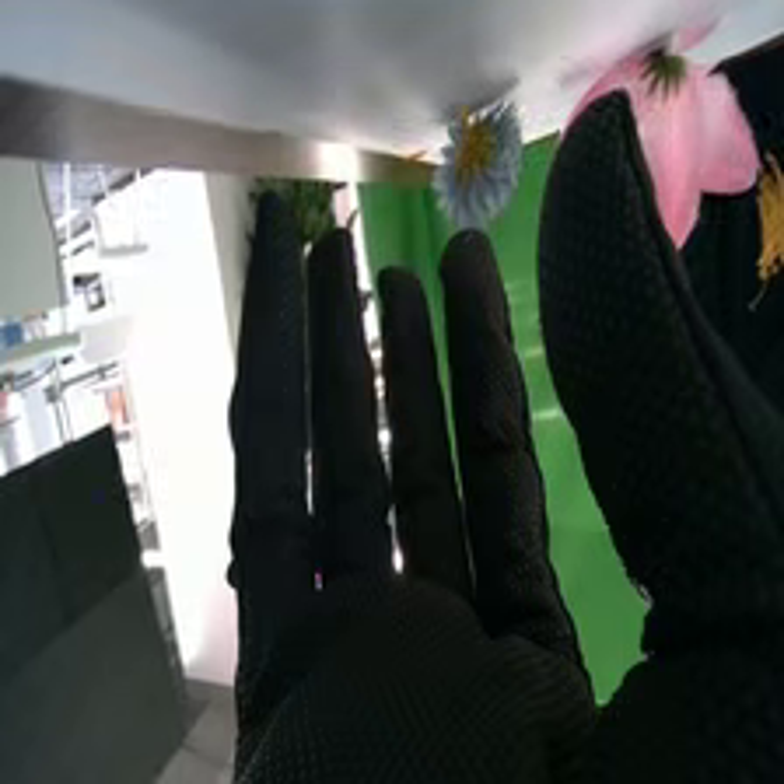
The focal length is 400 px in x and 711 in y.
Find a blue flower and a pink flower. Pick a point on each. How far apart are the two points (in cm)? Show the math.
Blue flower: at (477, 176), depth: about 14.9 cm
Pink flower: at (694, 134), depth: about 15.6 cm
Gap across the image: about 8.9 cm
Depth gap = 15.6 - 14.9 = 0.7 cm
Distance = sqrt(gap across the image^2 + depth gap^2) = sqrt(8.9^2 + 0.7^2) = 8.9 cm
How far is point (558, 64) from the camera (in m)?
0.141
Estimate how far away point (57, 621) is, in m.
0.591
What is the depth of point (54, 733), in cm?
59.4
